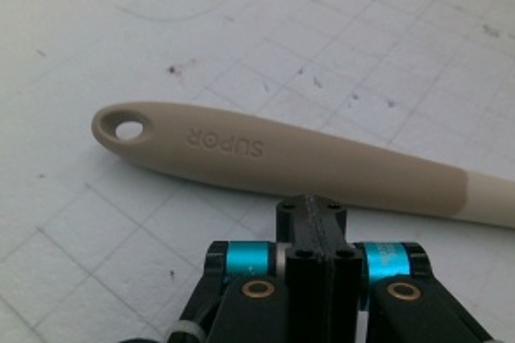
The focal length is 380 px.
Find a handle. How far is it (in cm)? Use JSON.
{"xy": [210, 145], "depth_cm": 11.5}
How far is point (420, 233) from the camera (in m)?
0.121
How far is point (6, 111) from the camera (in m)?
0.142
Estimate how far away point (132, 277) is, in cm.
11.1
